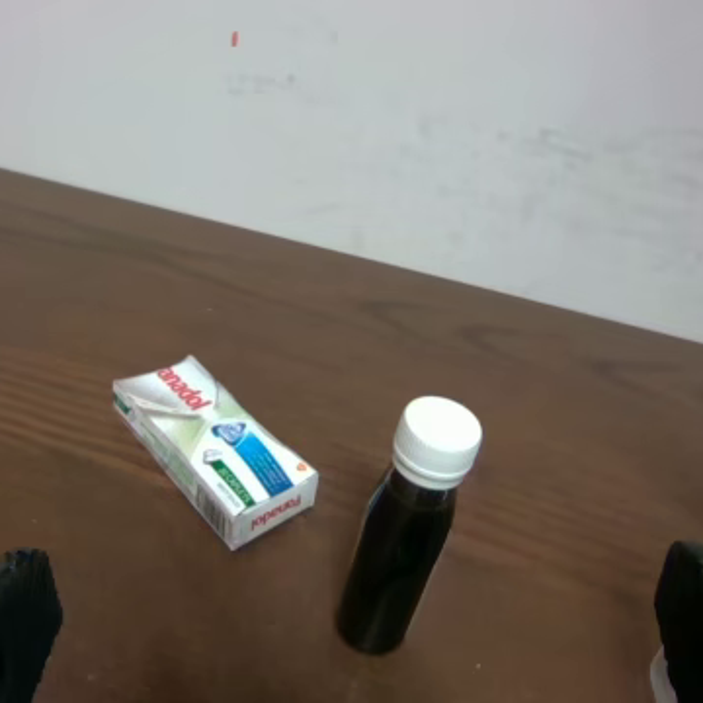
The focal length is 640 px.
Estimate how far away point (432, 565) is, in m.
0.244
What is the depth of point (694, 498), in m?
0.400
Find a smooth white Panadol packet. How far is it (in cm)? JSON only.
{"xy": [245, 479], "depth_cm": 29.5}
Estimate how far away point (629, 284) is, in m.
0.586
